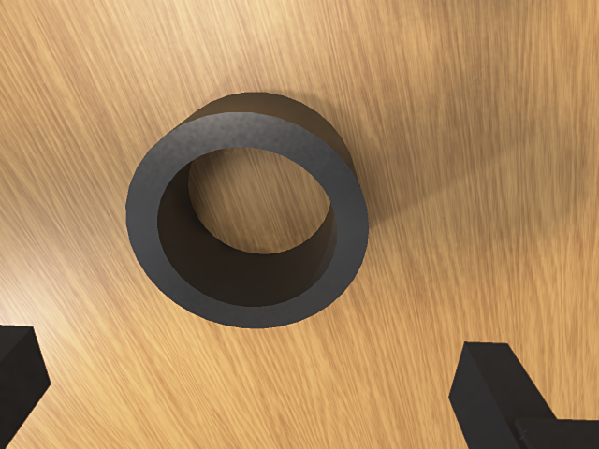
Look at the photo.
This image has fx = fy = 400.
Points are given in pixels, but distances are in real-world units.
The point at column 310, row 242 and the point at column 310, row 402 are thirteen centimetres apart.
Measured from the camera, the point at column 414, row 79 is nineteen centimetres away.
Seen from the camera, the point at column 417, row 430 lies at a depth of twenty-nine centimetres.
From the camera's viewpoint, the closer of the point at column 310, row 242 and the point at column 248, row 108 is the point at column 248, row 108.
The estimated depth of the point at column 450, row 59 from the camera is eighteen centimetres.
In this image, the depth of the point at column 310, row 402 is roughly twenty-eight centimetres.
